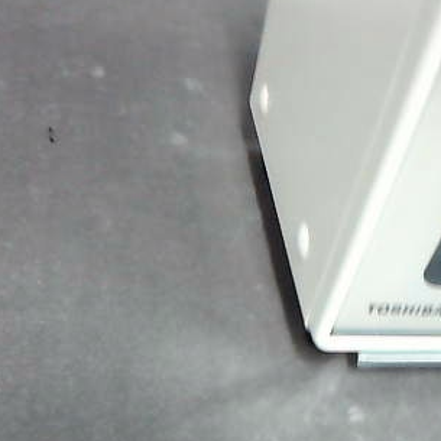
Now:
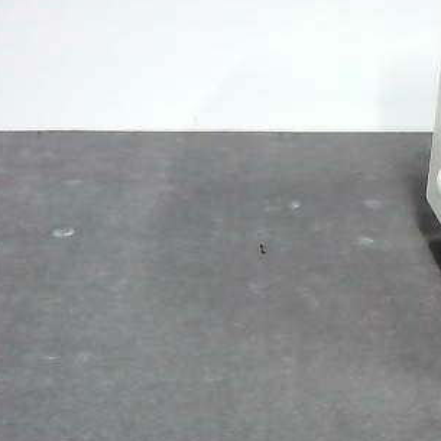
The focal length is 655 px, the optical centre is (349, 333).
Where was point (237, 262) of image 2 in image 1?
[17, 151]
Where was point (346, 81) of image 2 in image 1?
out of view
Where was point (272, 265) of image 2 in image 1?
[61, 161]
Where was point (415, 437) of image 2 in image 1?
[195, 409]
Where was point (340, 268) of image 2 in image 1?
[143, 176]
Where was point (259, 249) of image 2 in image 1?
[47, 135]
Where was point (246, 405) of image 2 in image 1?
[9, 360]
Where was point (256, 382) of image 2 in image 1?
[25, 329]
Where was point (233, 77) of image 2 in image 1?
out of view
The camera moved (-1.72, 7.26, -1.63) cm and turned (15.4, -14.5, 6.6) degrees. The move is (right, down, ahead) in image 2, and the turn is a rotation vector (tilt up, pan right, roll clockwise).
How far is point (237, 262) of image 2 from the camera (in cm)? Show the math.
Match in image 1: (17, 151)
Lens distortion: small
Without the rotation = (17, 151) rotated by (-15.4, 14.5, -6.6) degrees = (205, 365)
Disparity in y = 365 - 262 = 103 px
Pixels from centre = 365 - 333 = 32 px
Depth = (focal length * move down - pixels from centre * move ahead) / disparity = (655 * 7.26 - 32 * (-1.63)) / 103 = (4755.3 - (-52.16)) / 103 = 4807.46 / 103 = 46.7 cm
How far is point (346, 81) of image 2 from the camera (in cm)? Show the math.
Match in image 1: out of view, so can't triangulate
Estimated depth ≈ 69.8 cm
